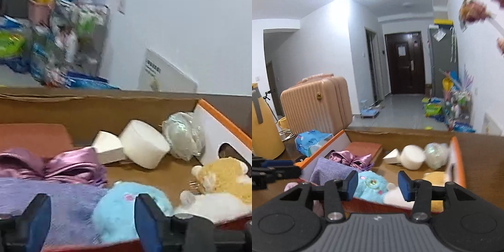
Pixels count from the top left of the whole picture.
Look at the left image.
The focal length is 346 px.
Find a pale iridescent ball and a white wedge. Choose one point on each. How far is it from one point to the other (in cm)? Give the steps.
Pale iridescent ball: at (181, 128), depth ~ 42.5 cm
White wedge: at (108, 145), depth ~ 40.3 cm
Offset across the image ~ 9.5 cm
Depth offset = 42.5 - 40.3 = 2.2 cm
Distance = sqrt(offset across the image**2 + depth offset**2) = sqrt(9.5**2 + 2.2**2) = 9.8 cm
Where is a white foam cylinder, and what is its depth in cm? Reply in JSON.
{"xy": [144, 149], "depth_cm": 40.5}
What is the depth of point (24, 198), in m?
0.251
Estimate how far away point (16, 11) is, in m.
2.888
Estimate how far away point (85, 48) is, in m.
2.100
